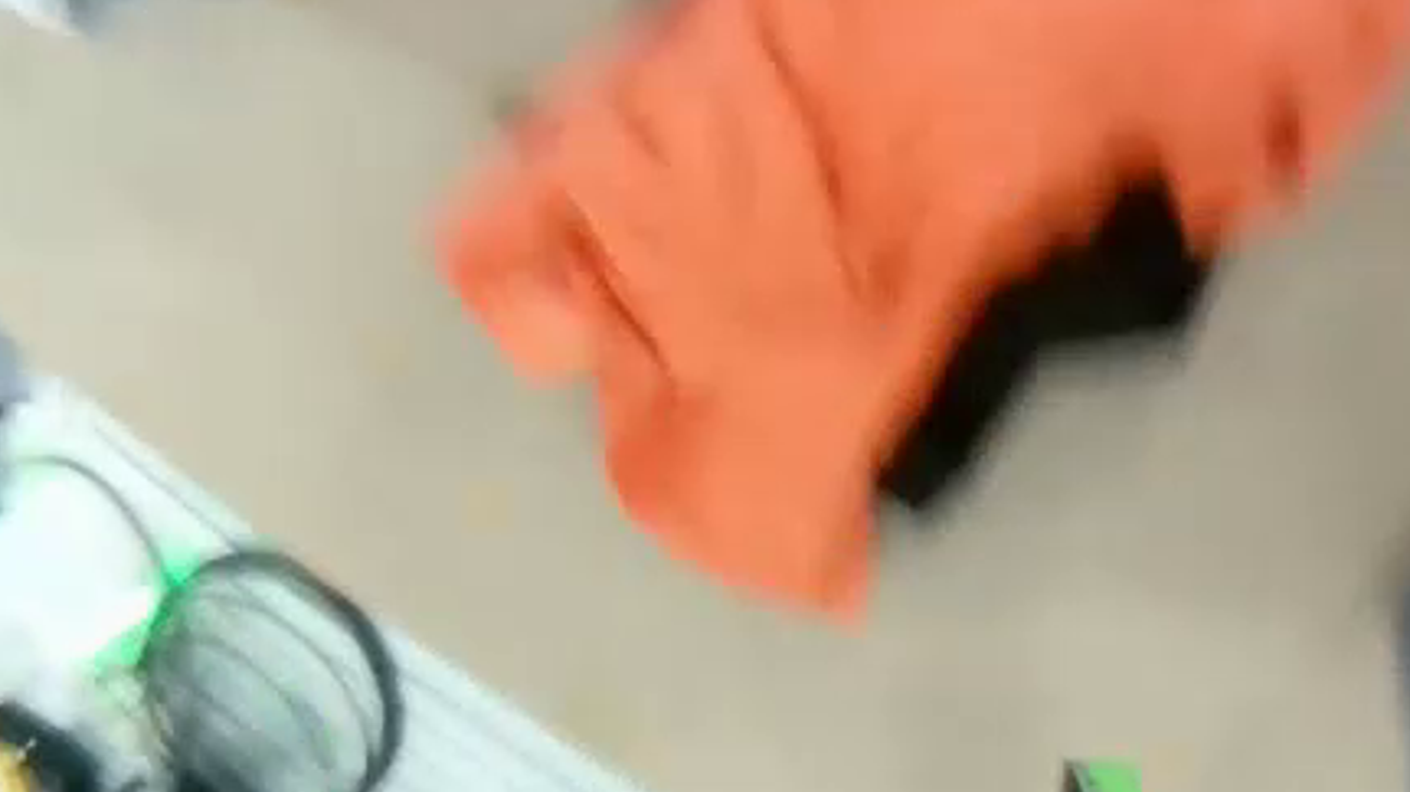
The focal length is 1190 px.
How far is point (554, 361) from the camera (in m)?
0.430
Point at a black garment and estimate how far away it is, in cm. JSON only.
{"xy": [1136, 283], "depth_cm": 38.0}
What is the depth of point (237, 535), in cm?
78.3
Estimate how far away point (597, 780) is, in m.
0.756
